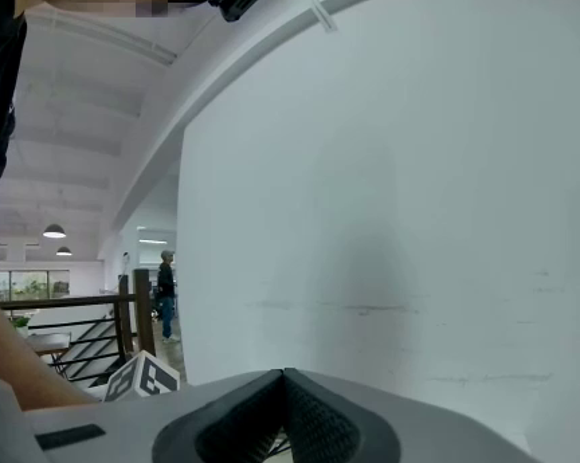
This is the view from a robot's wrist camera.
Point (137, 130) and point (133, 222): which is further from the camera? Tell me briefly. Point (133, 222).
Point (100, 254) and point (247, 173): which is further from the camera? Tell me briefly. Point (100, 254).
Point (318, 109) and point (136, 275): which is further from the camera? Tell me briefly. Point (136, 275).
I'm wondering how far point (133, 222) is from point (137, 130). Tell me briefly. Roughly 216 centimetres in a straight line.
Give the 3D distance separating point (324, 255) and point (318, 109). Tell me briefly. Around 44 centimetres.
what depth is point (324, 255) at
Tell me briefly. 51 centimetres, roughly.
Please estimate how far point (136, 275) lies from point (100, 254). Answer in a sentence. My estimate is 481 centimetres.
